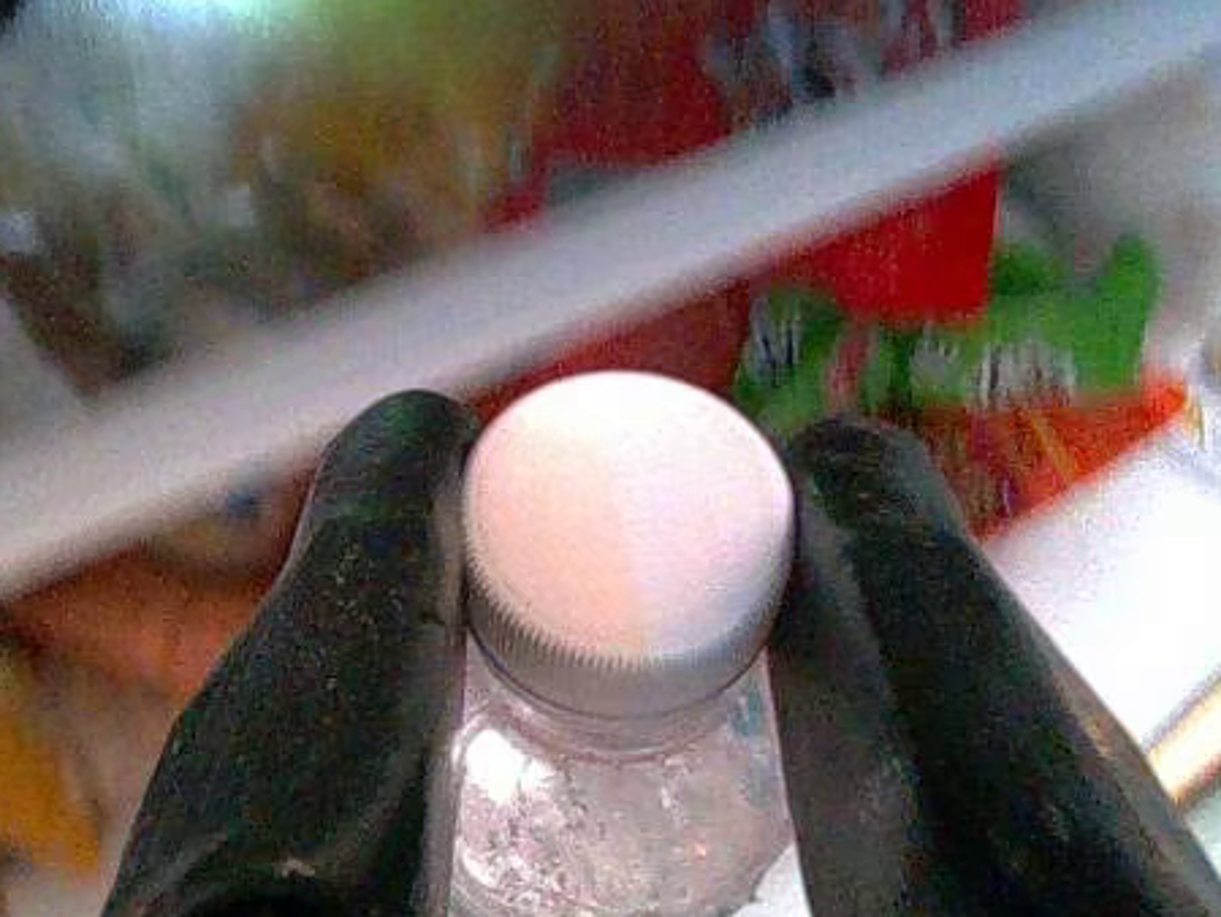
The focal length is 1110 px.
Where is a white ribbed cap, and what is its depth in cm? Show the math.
Pixel: (625, 500)
Edge pixels: (629, 373), (629, 714)
Apparent size = 714 - 373 = 341 px
Physical size ≈ 3.0 cm
Depth = focal length · physical size / apparent size = 1110 · 3.0 / 341 = 9.8 cm
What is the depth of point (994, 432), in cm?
36.4
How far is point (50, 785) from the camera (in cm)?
29.1
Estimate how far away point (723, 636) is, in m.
0.082
